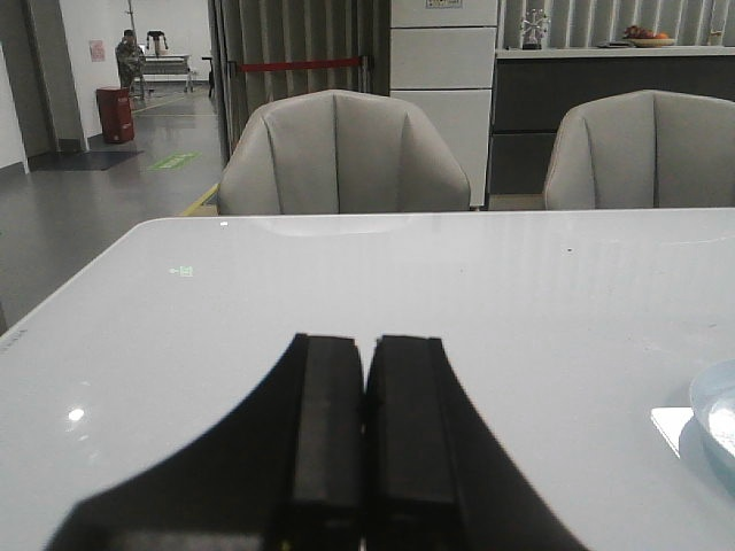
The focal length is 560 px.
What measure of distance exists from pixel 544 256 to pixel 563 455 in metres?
0.371

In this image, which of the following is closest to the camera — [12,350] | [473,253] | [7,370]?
[7,370]

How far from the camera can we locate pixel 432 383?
97mm

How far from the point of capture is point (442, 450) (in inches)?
3.17

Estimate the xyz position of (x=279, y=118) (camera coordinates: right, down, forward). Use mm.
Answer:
(-173, -255, 1096)

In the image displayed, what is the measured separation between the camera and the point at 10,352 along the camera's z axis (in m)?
0.503

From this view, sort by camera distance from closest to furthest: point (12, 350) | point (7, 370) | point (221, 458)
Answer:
point (221, 458) → point (7, 370) → point (12, 350)

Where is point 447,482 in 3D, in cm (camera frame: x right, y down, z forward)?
(1.0, 3.1, 7.5)

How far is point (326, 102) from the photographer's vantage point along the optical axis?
1140mm

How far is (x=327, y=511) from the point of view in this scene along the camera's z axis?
0.236ft

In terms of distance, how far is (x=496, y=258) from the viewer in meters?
0.703

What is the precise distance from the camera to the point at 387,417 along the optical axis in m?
0.087

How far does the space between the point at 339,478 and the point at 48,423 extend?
41.5 centimetres

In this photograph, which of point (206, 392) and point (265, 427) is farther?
point (206, 392)

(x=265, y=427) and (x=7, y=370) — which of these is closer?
(x=265, y=427)

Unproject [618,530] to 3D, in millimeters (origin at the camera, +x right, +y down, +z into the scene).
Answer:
(139, 157, 316)

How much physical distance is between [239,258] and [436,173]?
0.494 m

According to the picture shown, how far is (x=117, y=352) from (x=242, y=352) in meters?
0.111

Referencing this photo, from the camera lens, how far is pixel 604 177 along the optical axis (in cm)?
104.2

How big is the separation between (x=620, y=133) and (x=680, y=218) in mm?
265

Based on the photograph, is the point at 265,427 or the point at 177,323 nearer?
the point at 265,427

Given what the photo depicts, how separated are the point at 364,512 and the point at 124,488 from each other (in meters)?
0.029

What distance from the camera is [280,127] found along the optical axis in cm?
109.6
